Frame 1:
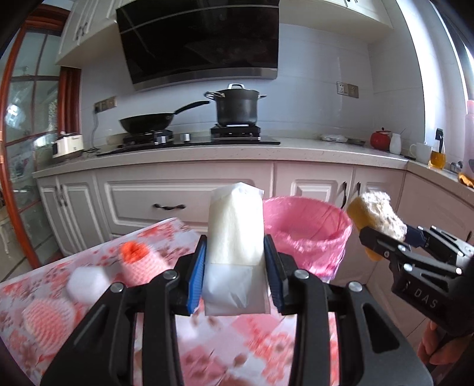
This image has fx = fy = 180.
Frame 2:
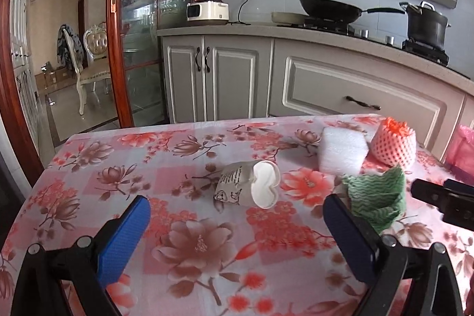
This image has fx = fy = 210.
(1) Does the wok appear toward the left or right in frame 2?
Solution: Right.
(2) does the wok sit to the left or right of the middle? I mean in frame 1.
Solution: Left.
